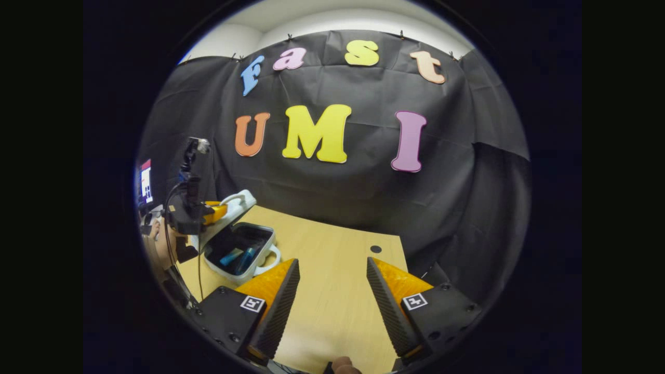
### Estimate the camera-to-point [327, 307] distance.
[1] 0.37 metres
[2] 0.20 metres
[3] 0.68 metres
1

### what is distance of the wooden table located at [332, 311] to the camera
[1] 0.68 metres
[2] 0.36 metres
2

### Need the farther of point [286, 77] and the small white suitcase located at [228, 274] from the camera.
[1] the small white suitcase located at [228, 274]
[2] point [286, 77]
2

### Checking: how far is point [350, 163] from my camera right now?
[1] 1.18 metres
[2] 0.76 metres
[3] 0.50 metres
2

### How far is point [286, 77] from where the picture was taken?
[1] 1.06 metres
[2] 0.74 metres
2

